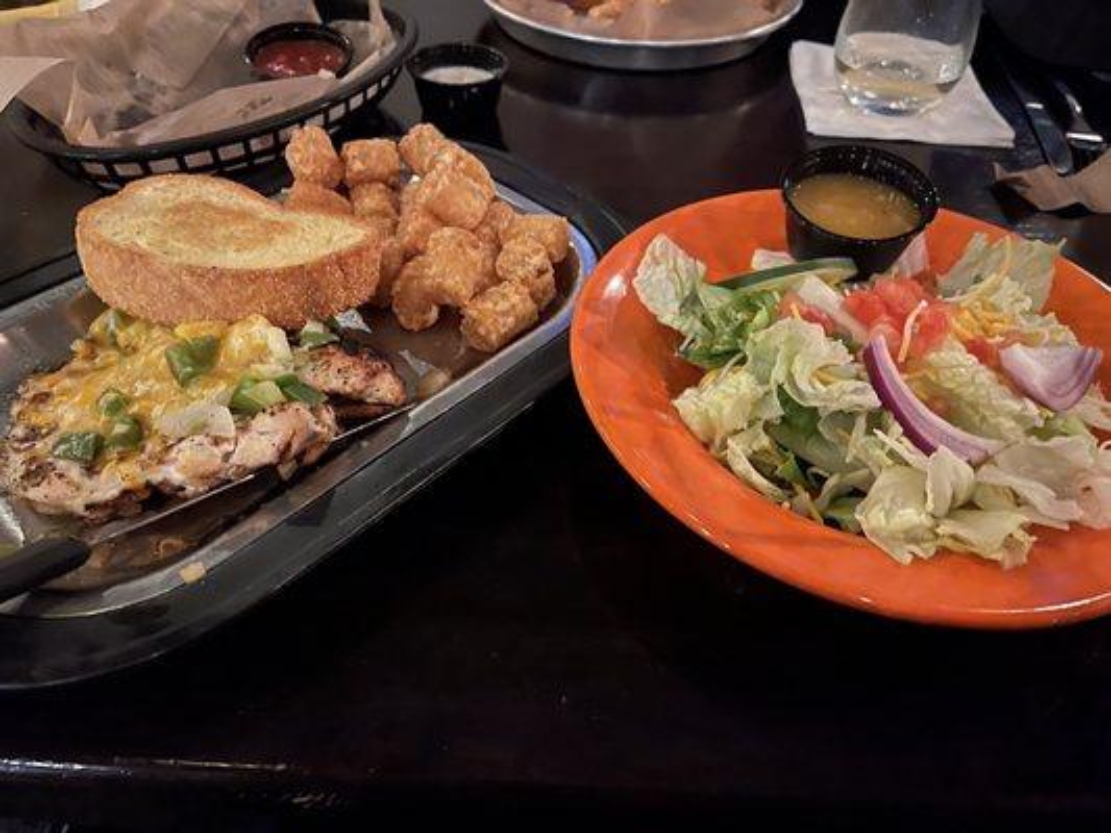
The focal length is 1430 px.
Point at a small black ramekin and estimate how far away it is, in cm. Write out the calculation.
Location: (863, 167)
Endpoints: (788, 221), (934, 188)
Span in the image = √((934 − 788)² + (221 − 188)²) = 150 px
Actual span ≈ 6.2 cm
Depth = focal length × actual span ÷ span in the image = 1430 × 6.2 ÷ 150 = 59.1 cm
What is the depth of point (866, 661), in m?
0.504
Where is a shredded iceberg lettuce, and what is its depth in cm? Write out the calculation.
Location: (863, 444)
Endpoints: (638, 294), (1109, 473)
Span in the image = √((1109 − 638)² + (473 − 294)²) = 504 px
Actual span ≈ 18.7 cm
Depth = focal length × actual span ÷ span in the image = 1430 × 18.7 ÷ 504 = 53.1 cm
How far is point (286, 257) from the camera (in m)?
0.591
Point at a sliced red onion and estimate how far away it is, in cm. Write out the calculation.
Location: (918, 411)
Endpoints: (863, 357), (980, 461)
Span in the image = √((980 − 863)² + (461 − 357)²) = 157 px
Actual span ≈ 5.7 cm
Depth = focal length × actual span ÷ span in the image = 1430 × 5.7 ÷ 157 = 51.9 cm
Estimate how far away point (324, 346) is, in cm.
56.8
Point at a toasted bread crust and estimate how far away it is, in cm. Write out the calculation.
Location: (224, 284)
Endpoints: (82, 263), (376, 286)
Span in the image = √((376 − 82)² + (286 − 263)²) = 295 px
Actual span ≈ 11.9 cm
Depth = focal length × actual span ÷ span in the image = 1430 × 11.9 ÷ 295 = 57.7 cm
